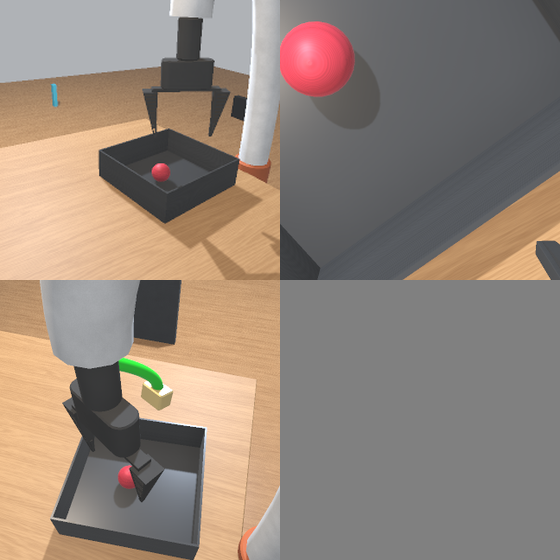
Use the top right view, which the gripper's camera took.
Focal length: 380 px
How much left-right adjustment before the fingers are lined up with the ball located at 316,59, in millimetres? Maybe 31 mm left.
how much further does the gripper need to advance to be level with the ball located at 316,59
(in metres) Around 0.090 m forward.
